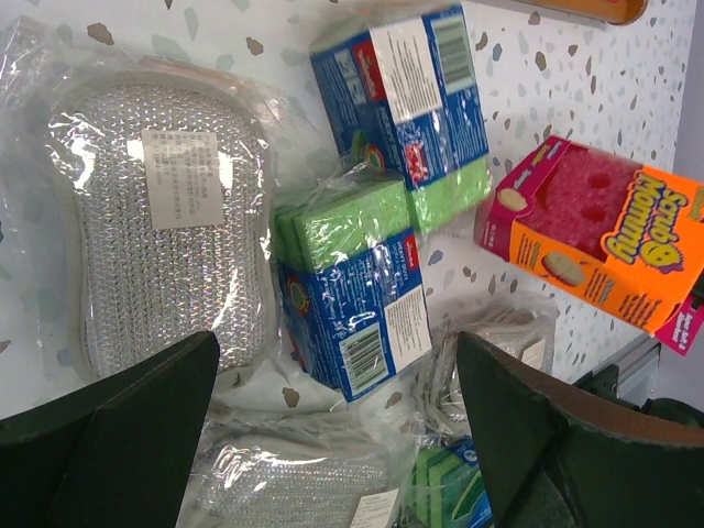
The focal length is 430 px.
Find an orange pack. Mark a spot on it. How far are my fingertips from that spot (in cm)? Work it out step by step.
Where the fingertips would meet: at (335, 338), depth ≈ 14.8 cm
Orange pack: at (607, 226), depth ≈ 26.8 cm
Forward = object depth - fingertip depth = 26.8 - 14.8 = 12.0 cm
Right of the fingertips ≈ 16.5 cm
Down from the fingertips ≈ -5.1 cm
Total distance = √(forward² + right² + down²) = √(12.0² + 16.5² + (-5.1)²) = 21.0 cm
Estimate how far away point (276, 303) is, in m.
0.225
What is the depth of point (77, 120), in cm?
15.7
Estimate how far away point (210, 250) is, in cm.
19.3
